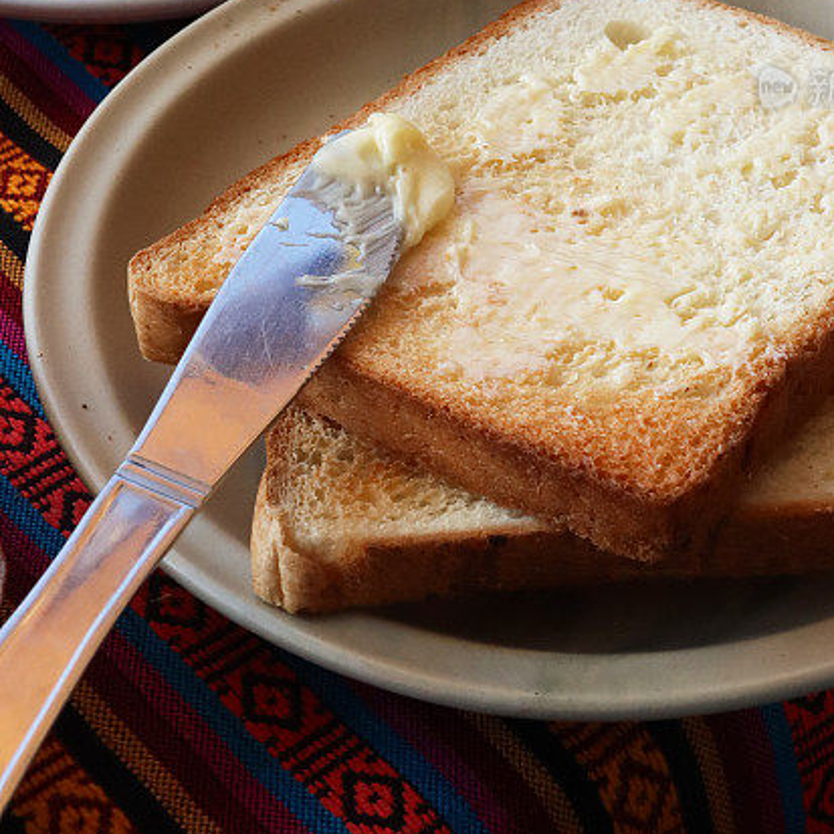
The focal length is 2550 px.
From where the picture was taken, the pat of butter is about 18.3 inches away.
